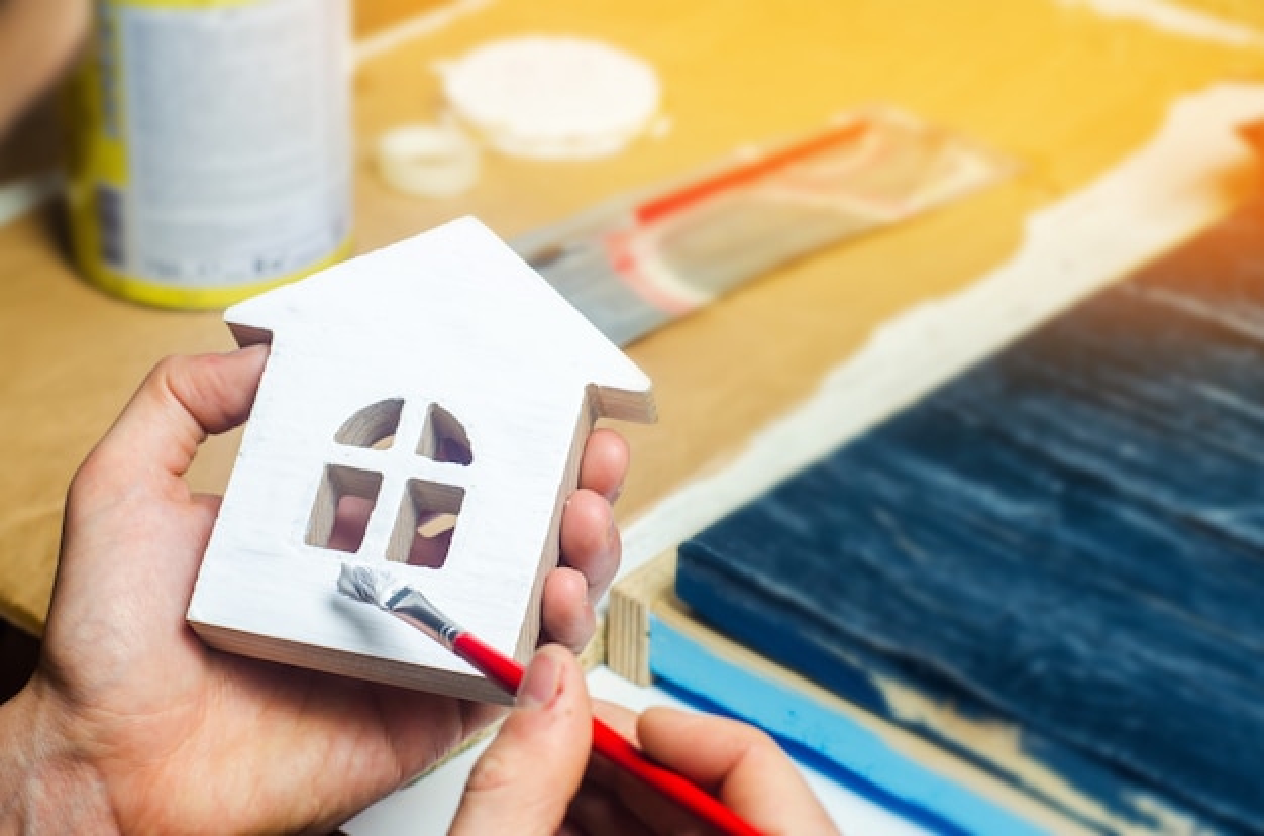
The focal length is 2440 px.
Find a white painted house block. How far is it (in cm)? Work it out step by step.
Location: (410, 449)
Endpoints: (285, 659), (523, 263)
Span in the image = √((523 − 285)² + (659 − 263)²) = 462 px
Actual span ≈ 11.5 cm
Depth = focal length × actual span / span in the image = 2440 × 11.5 / 462 = 60.7 cm
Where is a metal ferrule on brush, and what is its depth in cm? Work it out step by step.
Location: (423, 614)
Endpoints: (390, 596), (455, 639)
Span in the image = √((455 − 390)² + (639 − 596)²) = 78 px
Actual span ≈ 1.8 cm
Depth = focal length × actual span / span in the image = 2440 × 1.8 / 78 = 56.3 cm
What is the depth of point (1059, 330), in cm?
83.5
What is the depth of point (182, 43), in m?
0.766
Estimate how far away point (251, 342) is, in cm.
62.8
